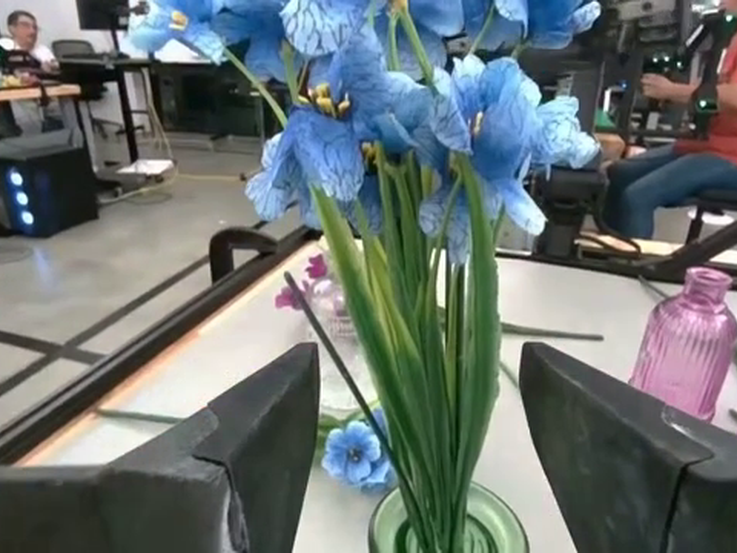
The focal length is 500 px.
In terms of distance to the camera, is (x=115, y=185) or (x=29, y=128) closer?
(x=29, y=128)

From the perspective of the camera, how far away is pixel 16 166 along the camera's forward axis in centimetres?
316.7

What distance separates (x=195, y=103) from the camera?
4.980 metres

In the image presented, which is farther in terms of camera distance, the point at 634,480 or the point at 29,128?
the point at 29,128

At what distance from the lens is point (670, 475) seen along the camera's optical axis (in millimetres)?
60

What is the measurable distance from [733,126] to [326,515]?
2.309 meters

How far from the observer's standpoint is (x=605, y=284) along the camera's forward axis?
2.034ft

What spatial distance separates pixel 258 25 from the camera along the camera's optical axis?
0.114m

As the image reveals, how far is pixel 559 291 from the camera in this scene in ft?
1.992

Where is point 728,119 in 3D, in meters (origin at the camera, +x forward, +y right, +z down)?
(1.937, 1.427, -0.624)

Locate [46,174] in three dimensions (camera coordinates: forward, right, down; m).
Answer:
(3.288, -2.123, -0.674)

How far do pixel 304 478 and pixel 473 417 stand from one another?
5.6 centimetres

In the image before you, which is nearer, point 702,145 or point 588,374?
point 588,374

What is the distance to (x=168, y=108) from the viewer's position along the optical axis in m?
5.009

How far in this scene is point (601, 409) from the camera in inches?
2.92

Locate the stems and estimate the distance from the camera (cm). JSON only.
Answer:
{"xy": [416, 354], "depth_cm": 12.4}

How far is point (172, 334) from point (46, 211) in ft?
11.363

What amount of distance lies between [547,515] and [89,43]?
16.281 feet
